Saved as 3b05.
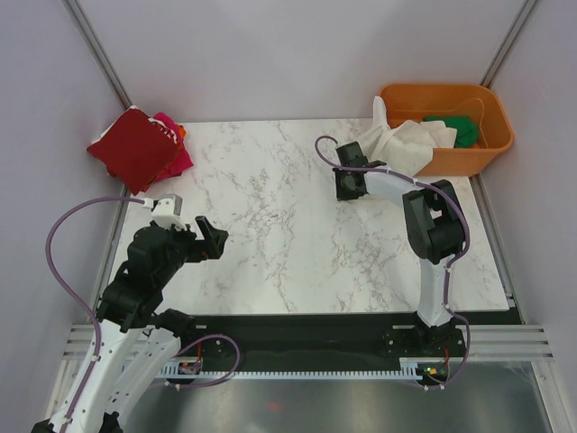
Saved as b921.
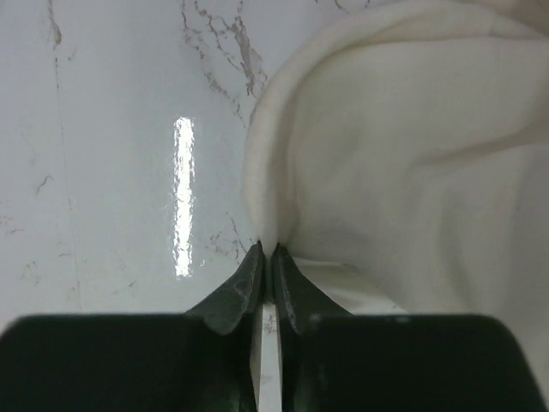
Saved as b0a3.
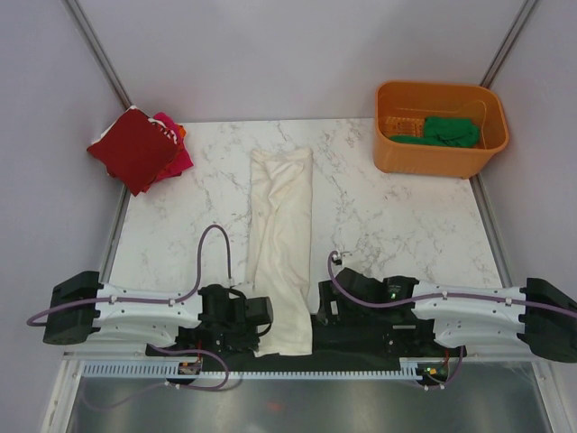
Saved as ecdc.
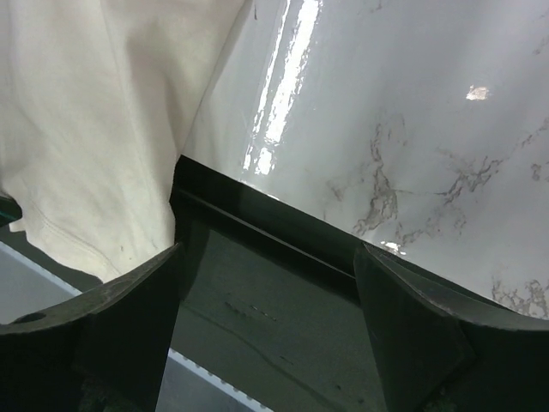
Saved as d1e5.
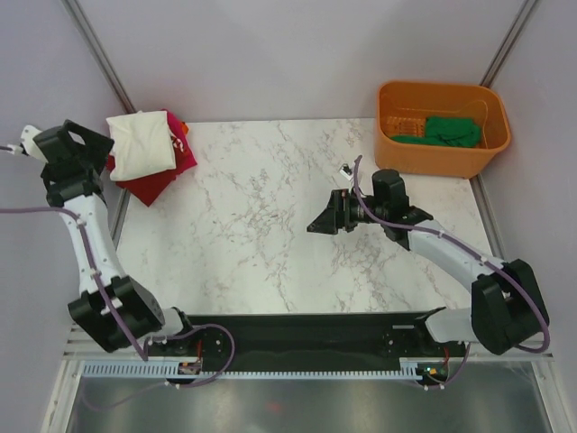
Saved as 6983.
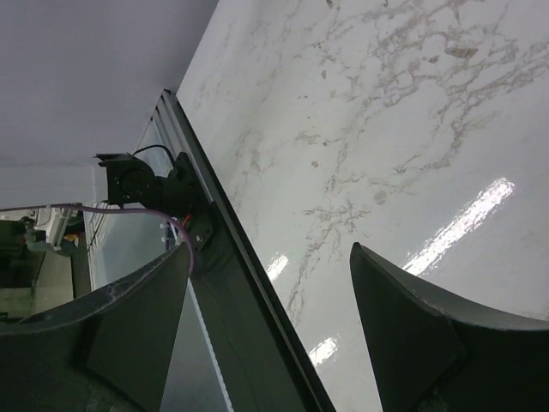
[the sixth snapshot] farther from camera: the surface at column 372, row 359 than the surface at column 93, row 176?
No.

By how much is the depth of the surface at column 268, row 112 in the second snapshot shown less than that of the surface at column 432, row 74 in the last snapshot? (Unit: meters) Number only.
0.156

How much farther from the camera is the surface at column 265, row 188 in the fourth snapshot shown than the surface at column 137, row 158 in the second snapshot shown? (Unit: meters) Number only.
0.026

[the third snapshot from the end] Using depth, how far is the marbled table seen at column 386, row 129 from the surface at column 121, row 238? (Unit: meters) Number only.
0.162

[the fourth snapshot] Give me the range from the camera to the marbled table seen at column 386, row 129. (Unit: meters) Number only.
0.138

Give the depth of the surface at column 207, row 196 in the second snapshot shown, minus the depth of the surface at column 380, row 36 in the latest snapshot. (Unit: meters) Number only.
-0.185

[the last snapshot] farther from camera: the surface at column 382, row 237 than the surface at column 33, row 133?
No.

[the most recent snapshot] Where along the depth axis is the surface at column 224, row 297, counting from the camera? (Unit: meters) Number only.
0.464

